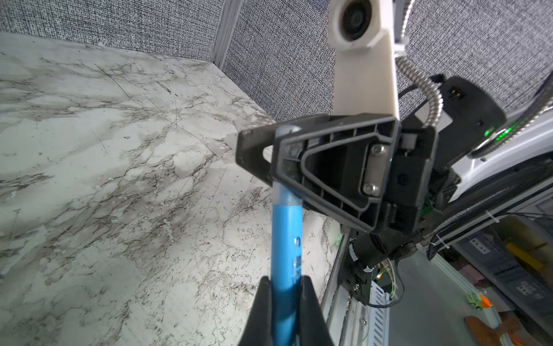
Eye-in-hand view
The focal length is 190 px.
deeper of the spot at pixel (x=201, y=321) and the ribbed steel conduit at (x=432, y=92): The spot at pixel (x=201, y=321)
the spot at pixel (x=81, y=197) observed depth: 24.0 cm
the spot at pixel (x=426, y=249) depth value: 65.0 cm
